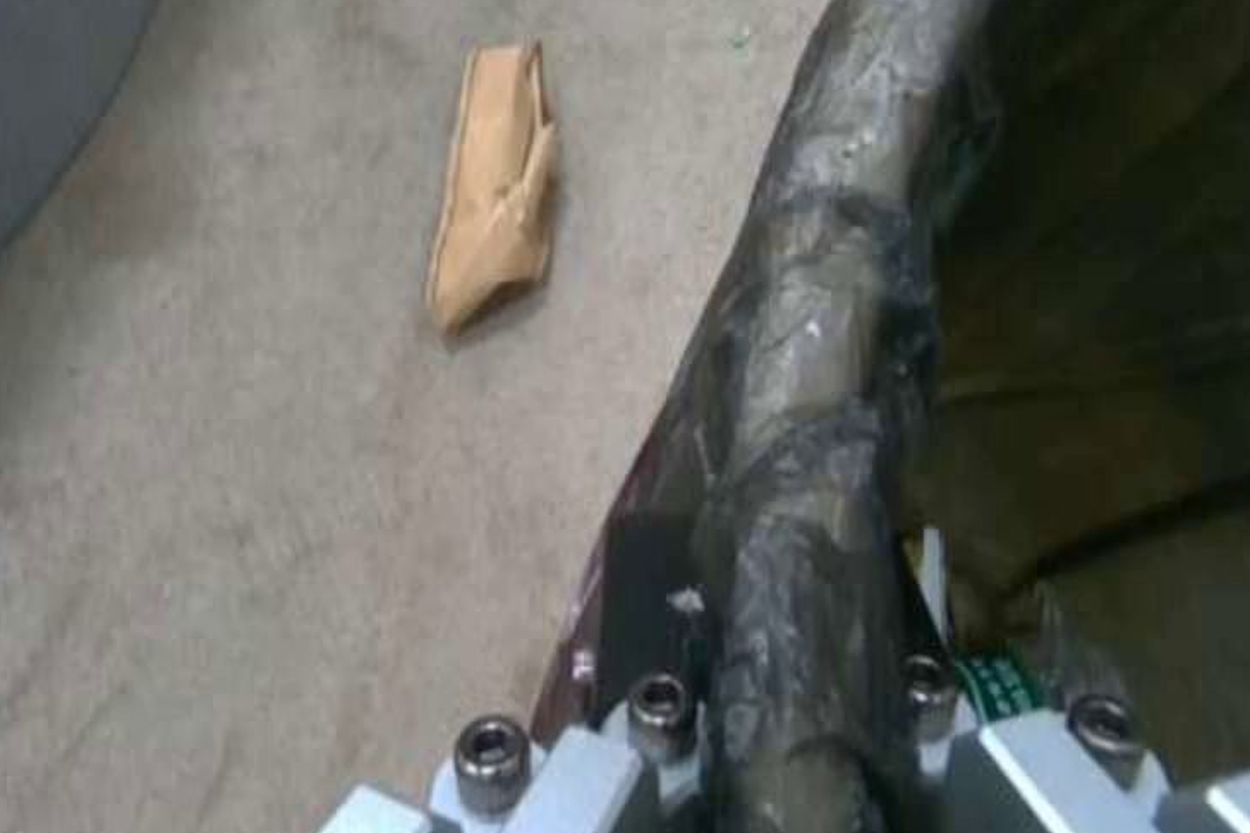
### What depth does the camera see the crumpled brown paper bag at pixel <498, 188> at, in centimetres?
Approximately 57.8 cm.

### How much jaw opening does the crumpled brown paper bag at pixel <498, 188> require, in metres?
I'd put it at 0.076 m.

